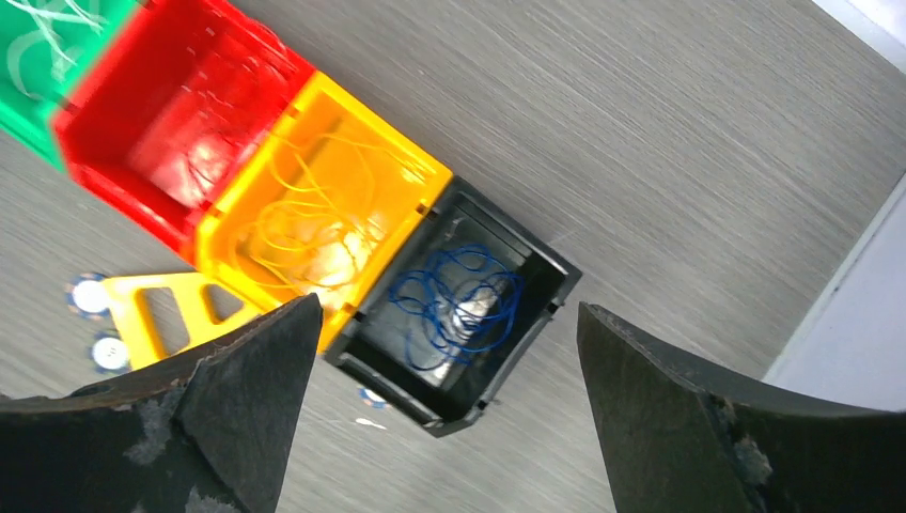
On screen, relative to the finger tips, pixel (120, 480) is lower.
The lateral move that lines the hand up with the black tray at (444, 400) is 0.6cm left.
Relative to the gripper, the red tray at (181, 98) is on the left.
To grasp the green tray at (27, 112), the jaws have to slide left.
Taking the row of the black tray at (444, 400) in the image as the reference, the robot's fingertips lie above it.
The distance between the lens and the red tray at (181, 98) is 38.4cm.
